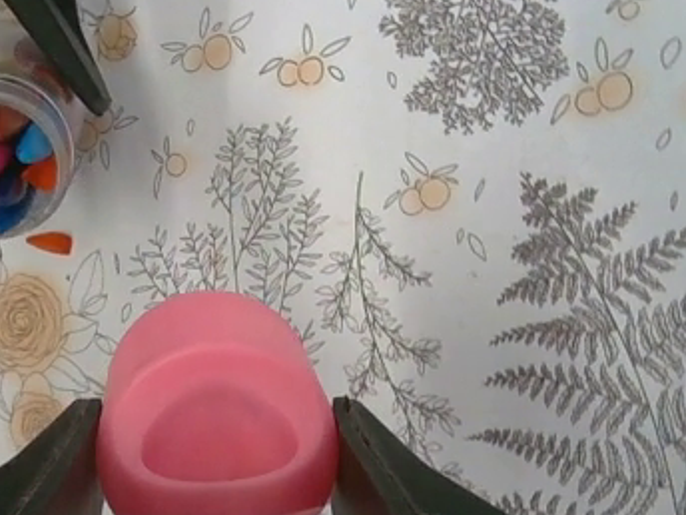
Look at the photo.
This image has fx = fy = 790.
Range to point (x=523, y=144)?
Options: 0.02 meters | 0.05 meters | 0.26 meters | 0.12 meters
0.26 meters
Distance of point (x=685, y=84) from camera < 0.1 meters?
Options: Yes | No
No
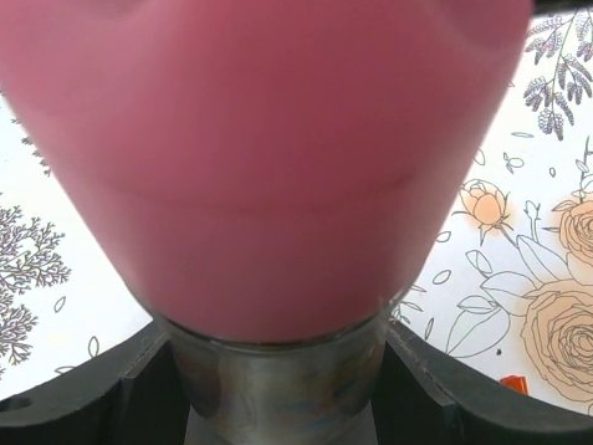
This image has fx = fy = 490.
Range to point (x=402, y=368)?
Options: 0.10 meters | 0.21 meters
0.10 meters
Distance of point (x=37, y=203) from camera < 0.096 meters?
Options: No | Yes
No
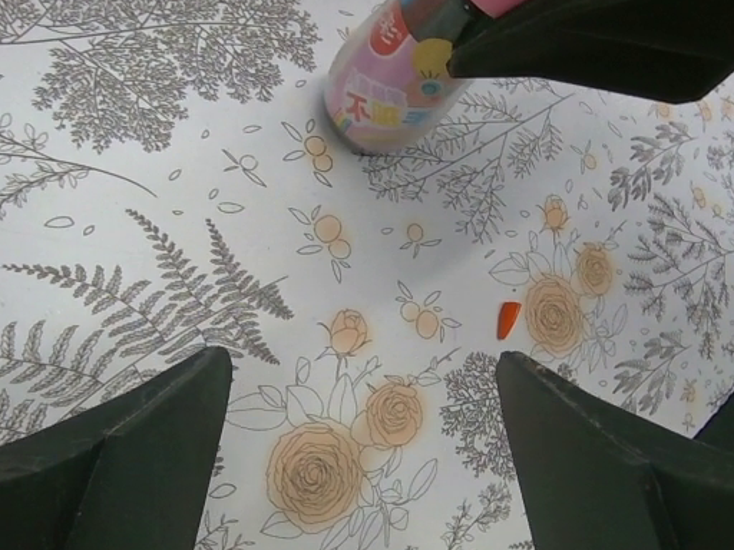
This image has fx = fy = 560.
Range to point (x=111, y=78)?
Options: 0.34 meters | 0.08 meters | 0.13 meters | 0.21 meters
0.21 meters
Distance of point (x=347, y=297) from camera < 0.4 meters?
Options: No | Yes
Yes
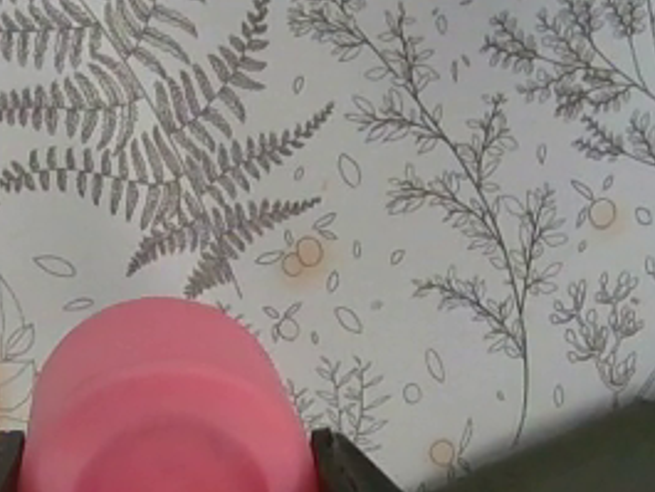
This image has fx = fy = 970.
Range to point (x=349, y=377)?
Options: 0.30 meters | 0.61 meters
0.30 meters
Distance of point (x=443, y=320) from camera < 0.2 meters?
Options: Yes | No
No
